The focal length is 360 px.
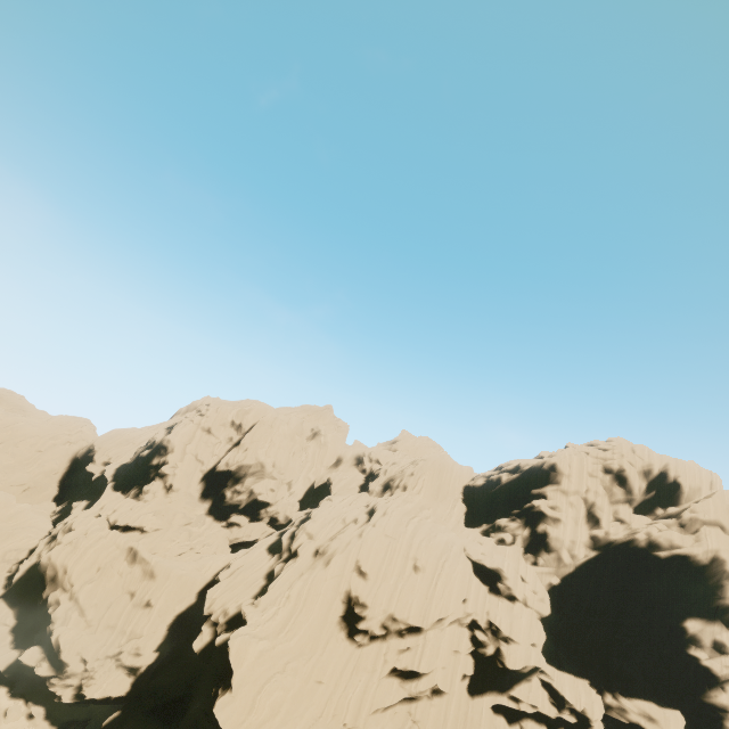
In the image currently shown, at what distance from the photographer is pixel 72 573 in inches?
1658

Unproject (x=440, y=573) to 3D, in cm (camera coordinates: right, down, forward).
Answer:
(792, 2186, 3812)

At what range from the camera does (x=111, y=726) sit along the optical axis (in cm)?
3544

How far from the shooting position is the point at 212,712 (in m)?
30.0

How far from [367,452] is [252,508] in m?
21.6

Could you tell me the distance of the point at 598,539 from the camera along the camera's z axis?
4416 cm

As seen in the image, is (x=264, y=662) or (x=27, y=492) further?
(x=27, y=492)

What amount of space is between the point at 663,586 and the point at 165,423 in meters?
80.8

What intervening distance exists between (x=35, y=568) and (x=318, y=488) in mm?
37810

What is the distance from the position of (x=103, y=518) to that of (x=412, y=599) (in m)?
40.6

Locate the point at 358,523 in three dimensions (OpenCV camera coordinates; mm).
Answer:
(-768, 19481, 44688)

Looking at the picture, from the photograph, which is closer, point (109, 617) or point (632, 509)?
point (109, 617)

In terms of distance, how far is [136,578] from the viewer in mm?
43719

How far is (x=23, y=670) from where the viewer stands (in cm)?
3997

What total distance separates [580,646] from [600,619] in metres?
4.68

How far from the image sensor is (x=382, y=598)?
1423 inches

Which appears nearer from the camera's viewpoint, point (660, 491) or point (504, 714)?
point (504, 714)

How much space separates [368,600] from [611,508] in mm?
31984

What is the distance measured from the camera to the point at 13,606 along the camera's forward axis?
43844 millimetres

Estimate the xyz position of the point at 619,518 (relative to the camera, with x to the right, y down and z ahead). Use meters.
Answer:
(31.30, 18.98, 44.81)

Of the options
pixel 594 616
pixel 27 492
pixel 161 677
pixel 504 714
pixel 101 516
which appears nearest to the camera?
pixel 161 677

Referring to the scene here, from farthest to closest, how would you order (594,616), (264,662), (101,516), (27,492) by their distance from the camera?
(27,492), (101,516), (594,616), (264,662)

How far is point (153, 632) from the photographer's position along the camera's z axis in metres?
40.7
